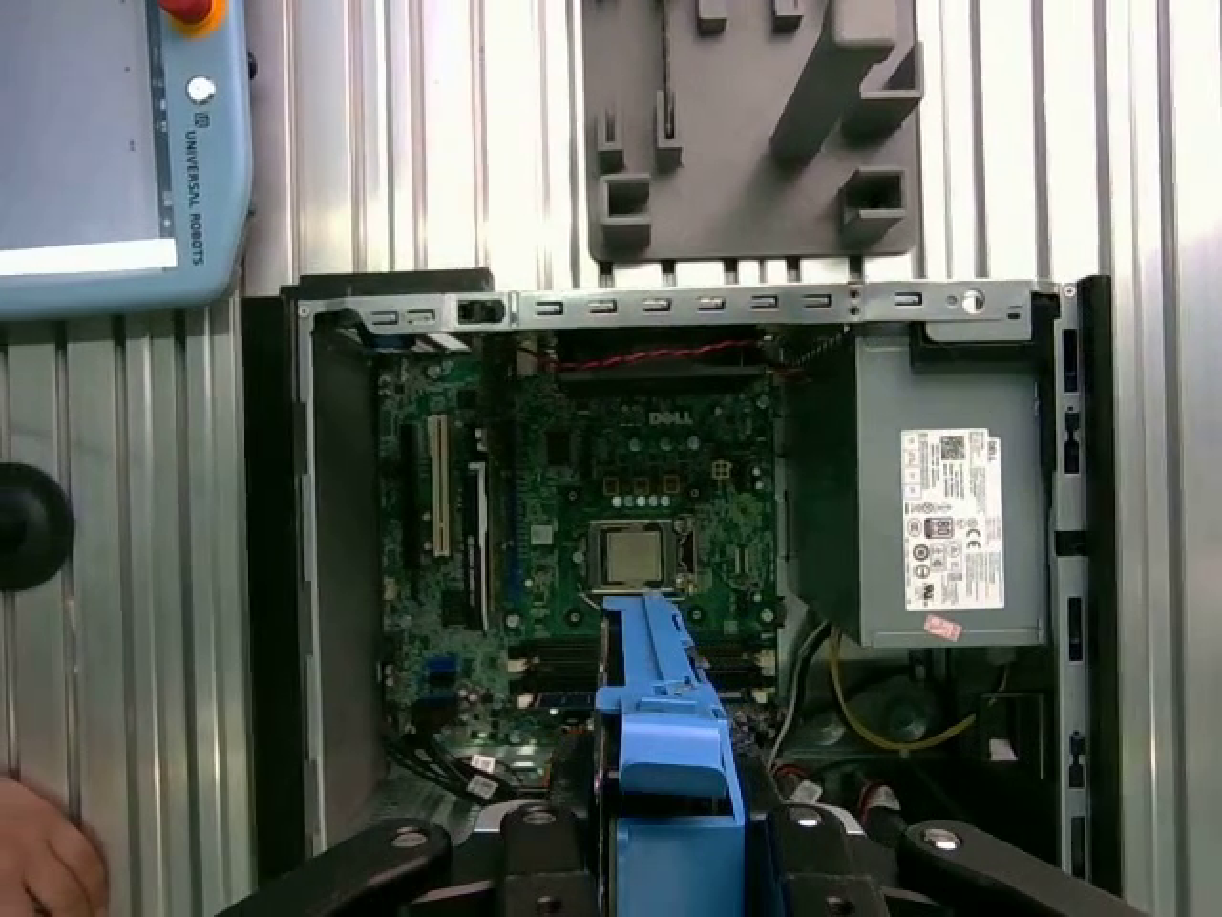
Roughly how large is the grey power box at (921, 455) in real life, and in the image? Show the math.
Actual size ≈ 12.7 cm
Opposite edges: (921, 346), (921, 644)
Size in pixels = 644 - 346 = 298 px
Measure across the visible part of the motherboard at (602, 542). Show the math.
Actual size ≈ 24.1 cm
Opposite edges: (382, 547), (773, 539)
Size in pixels = √((773 - 382)² + (547 - 539)²) = 391 px
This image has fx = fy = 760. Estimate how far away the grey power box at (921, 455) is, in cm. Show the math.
Depth = focal length × actual size / size in pixels = 760 × 12.7 / 298 = 32.4 cm
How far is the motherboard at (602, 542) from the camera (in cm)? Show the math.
Depth = focal length × actual size / size in pixels = 760 × 24.1 / 391 = 46.8 cm
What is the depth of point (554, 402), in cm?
46.5
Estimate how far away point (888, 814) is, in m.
0.400
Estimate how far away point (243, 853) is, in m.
0.490
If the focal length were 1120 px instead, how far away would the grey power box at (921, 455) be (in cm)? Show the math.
Depth = focal length × actual size / size in pixels = 1120 × 12.7 / 298 = 47.7 cm
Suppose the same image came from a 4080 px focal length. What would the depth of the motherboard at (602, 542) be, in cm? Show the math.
Depth = focal length × actual size / size in pixels = 4080 × 24.1 / 391 = 251.5 cm
